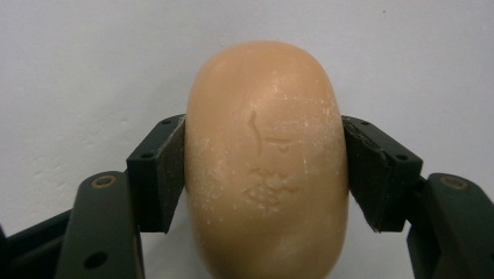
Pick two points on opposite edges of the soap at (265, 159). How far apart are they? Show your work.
Physical size ≈ 5.6 cm
Opposite edges: (185, 159), (345, 159)
Apparent size = 345 - 185 = 160 px
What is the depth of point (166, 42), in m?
0.133
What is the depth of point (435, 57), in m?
0.139
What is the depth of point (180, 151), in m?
0.090
